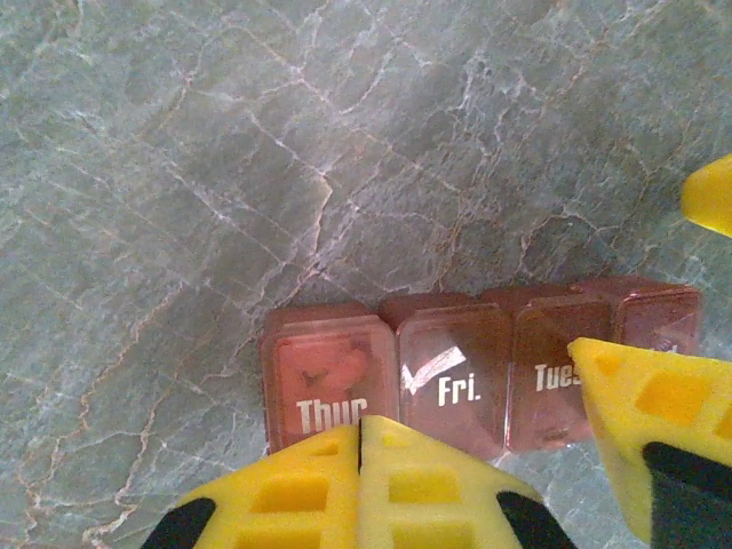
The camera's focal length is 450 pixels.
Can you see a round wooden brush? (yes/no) No
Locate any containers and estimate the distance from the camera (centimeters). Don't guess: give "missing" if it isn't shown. x=446, y=379, 10.2cm
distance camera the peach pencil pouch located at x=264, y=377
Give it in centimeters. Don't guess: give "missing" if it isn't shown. missing
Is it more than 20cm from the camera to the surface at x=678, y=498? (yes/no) No
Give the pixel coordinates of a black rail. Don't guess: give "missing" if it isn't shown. missing
